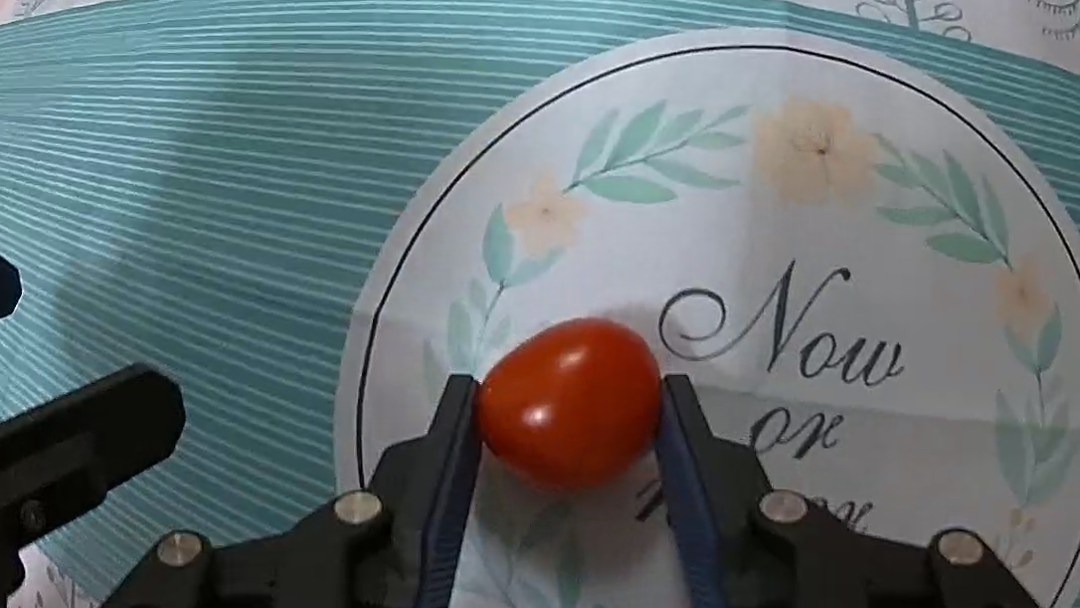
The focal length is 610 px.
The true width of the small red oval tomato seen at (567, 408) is 35 millimetres.
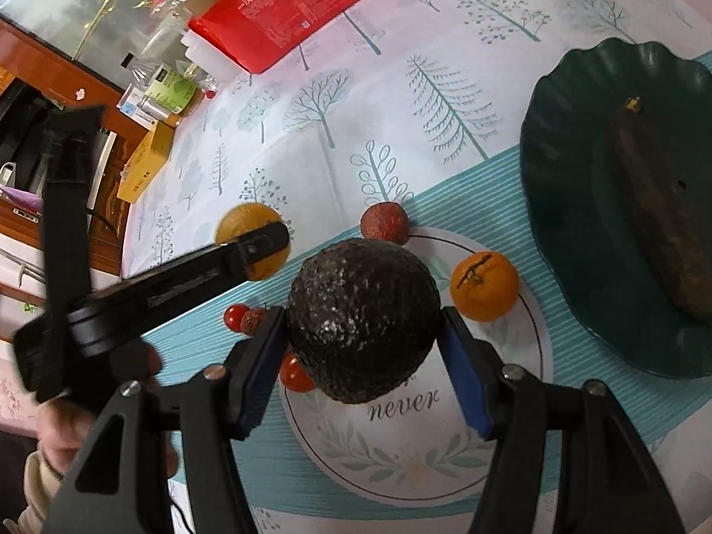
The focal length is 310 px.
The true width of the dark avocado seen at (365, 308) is 59 millimetres.
